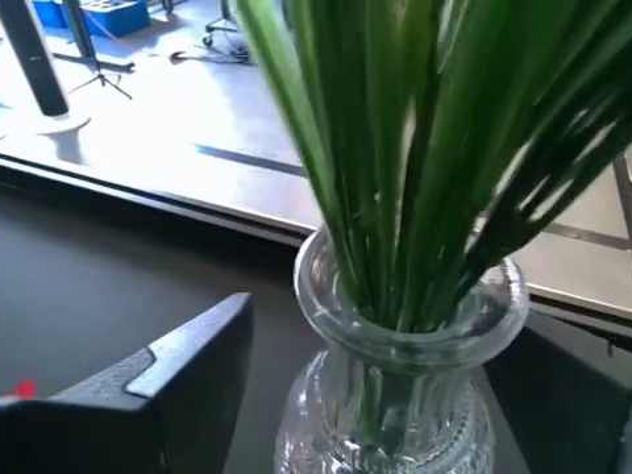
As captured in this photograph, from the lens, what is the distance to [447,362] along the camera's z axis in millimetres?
75

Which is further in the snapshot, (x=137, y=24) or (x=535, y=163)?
(x=137, y=24)

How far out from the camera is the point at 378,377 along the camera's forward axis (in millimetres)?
83

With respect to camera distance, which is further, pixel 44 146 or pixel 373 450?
pixel 44 146

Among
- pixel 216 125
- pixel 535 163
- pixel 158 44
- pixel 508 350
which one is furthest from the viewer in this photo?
pixel 158 44

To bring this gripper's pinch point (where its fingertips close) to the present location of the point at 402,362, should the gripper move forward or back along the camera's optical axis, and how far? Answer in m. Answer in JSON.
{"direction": "back", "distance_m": 0.033}

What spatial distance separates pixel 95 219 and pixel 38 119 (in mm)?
2437

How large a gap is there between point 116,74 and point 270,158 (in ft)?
4.89

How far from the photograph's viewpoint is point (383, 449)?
3.68 inches

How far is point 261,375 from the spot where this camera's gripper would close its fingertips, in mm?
137

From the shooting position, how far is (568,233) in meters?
1.66

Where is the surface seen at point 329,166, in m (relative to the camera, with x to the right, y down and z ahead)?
(0.002, -0.011, 0.068)

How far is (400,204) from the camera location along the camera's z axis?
6.7 cm

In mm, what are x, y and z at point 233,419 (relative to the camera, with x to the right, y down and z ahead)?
(-17, 39, 91)

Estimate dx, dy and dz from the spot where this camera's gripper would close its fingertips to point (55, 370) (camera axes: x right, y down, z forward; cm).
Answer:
(-15.2, 5.2, 12.1)

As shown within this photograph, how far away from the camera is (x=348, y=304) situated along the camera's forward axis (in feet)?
0.27

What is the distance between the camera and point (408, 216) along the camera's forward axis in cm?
6.7

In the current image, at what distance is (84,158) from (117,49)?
5.123 ft

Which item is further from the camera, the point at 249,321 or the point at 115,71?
the point at 115,71

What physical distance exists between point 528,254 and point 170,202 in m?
1.54

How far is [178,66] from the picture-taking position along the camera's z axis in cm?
295.8

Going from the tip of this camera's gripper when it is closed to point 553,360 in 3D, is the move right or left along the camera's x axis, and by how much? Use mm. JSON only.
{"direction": "right", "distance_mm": 27}

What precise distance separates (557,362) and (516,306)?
1.2 cm

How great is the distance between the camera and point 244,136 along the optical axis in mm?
2233

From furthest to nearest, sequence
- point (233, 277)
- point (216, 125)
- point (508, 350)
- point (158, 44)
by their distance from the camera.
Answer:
1. point (158, 44)
2. point (216, 125)
3. point (233, 277)
4. point (508, 350)

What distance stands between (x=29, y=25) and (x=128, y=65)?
97.3 cm

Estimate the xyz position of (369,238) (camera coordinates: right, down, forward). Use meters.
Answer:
(0.009, 0.000, 0.073)
